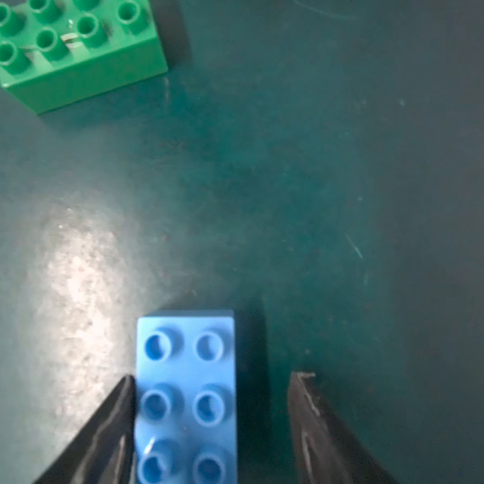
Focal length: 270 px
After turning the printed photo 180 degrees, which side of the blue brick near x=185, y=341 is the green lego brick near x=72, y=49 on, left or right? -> right
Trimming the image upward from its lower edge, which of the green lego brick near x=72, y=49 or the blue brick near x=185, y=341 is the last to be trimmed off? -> the green lego brick
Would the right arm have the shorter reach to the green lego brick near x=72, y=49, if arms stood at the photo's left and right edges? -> no
